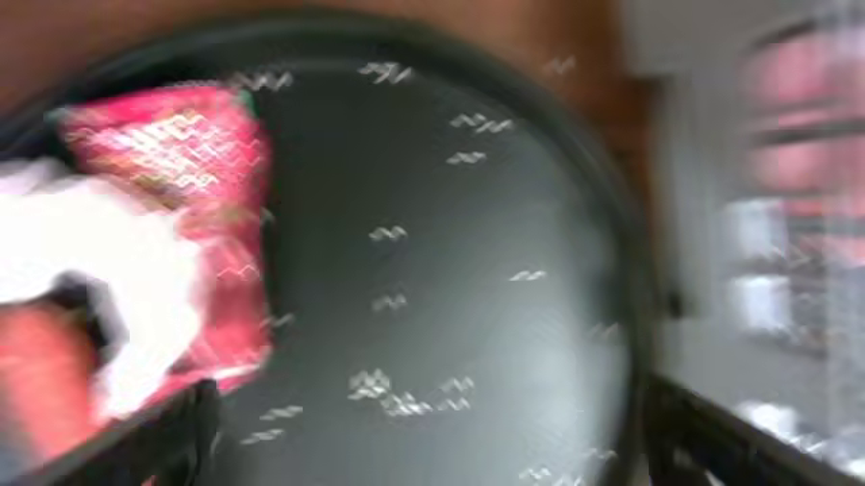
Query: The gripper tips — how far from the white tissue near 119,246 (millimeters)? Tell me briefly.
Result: Estimated at 133mm.
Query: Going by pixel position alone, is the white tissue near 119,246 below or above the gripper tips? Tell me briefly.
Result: In the frame, the white tissue near 119,246 is above the gripper tips.
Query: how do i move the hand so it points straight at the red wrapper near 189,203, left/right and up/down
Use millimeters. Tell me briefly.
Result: 95mm left and 11mm up in the gripper frame.
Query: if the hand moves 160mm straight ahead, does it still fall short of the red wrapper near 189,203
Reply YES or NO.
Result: NO
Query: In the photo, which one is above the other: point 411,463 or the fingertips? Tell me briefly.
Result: The fingertips appear above point 411,463 in the photo.
